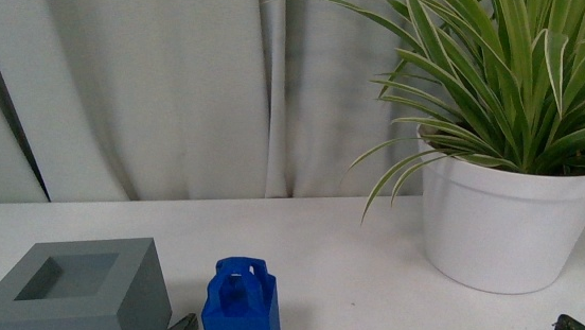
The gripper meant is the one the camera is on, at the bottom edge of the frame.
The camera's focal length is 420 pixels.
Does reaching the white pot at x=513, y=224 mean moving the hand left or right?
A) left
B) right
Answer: B) right
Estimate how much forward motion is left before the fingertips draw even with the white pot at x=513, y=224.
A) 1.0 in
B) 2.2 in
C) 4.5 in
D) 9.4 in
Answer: D) 9.4 in
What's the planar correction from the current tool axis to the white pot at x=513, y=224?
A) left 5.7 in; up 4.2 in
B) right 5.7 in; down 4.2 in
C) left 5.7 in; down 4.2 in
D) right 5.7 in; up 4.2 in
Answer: B) right 5.7 in; down 4.2 in
